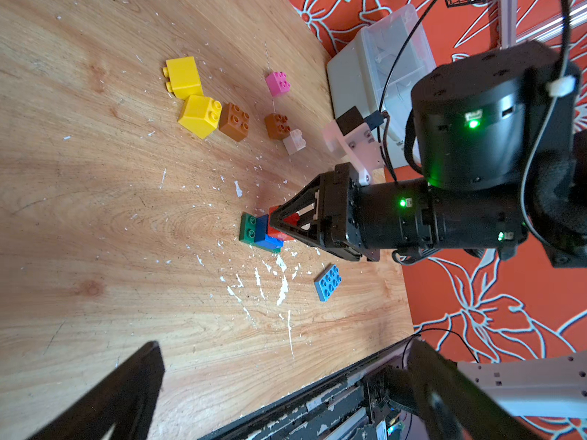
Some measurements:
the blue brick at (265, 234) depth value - 30 centimeters
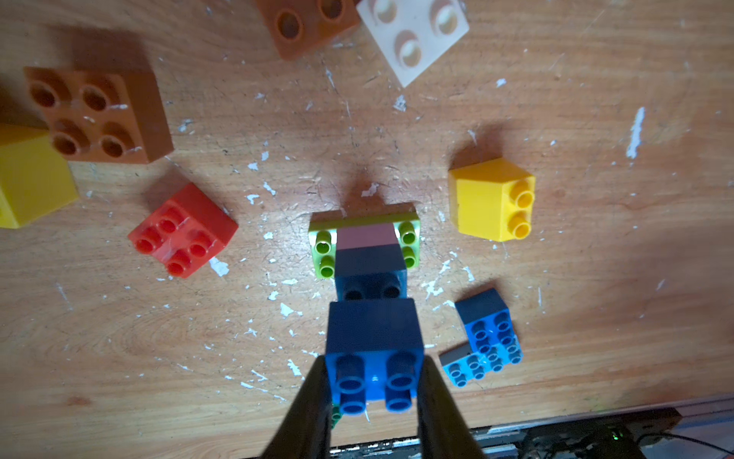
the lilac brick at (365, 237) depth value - 13 centimeters
